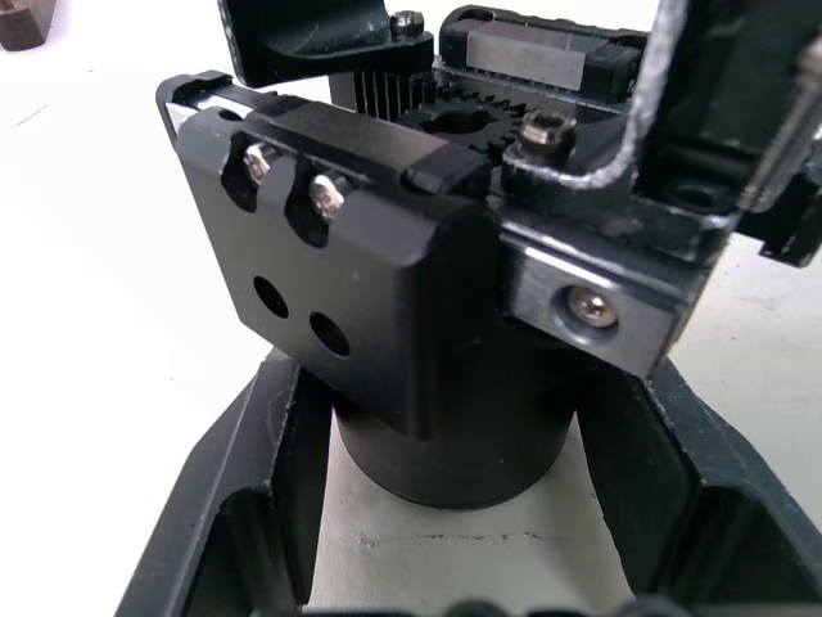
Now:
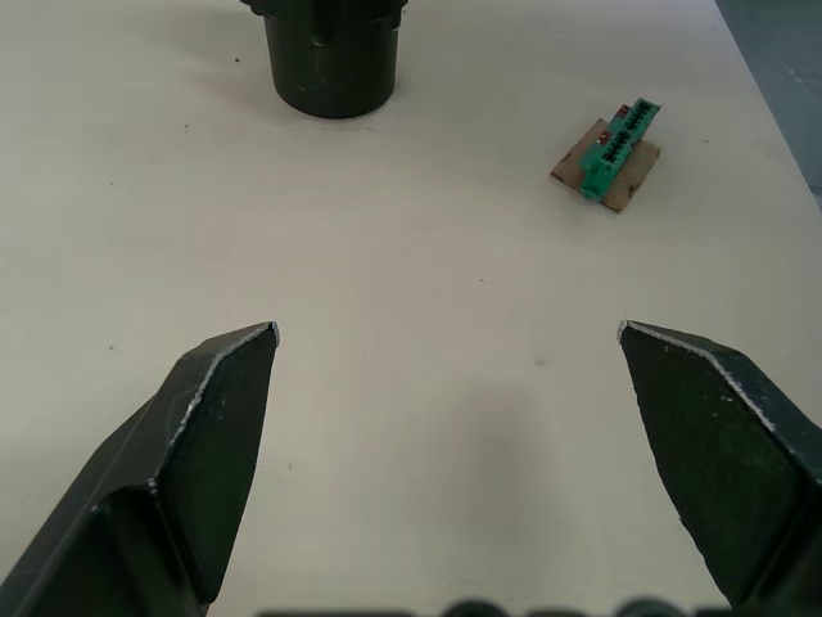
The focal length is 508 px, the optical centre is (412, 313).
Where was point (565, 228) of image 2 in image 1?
out of view
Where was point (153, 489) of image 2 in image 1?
on the gripper
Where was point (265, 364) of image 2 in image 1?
on the gripper
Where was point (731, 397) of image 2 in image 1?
on the gripper
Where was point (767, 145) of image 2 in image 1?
out of view
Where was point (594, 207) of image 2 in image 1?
out of view
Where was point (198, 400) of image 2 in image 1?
on the gripper
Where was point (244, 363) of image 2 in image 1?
on the gripper
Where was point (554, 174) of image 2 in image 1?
out of view
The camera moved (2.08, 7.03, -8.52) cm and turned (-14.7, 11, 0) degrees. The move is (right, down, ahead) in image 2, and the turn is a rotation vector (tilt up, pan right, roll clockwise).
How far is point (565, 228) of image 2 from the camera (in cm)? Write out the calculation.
In image 1: out of view, so can't triangulate
Depth: about 16.9 cm
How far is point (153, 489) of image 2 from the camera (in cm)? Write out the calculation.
In image 1: it moves with the camera, so can't triangulate
Depth: about 5.7 cm
